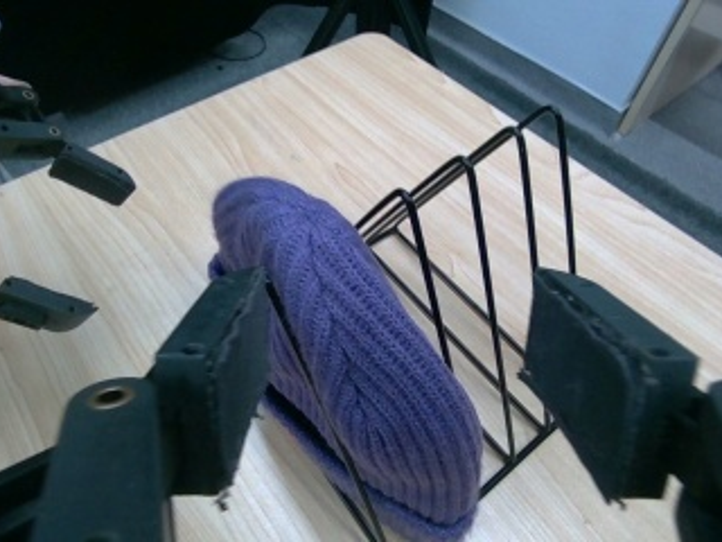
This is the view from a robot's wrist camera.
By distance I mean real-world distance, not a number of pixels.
Distance (pixel (116, 127), pixel (190, 98)): 23.7 cm
pixel (474, 418) minus pixel (608, 382) depth: 10.9 cm
camera range to pixel (497, 143): 22.3 cm
pixel (580, 373) to pixel (497, 143) dist: 16.1 cm
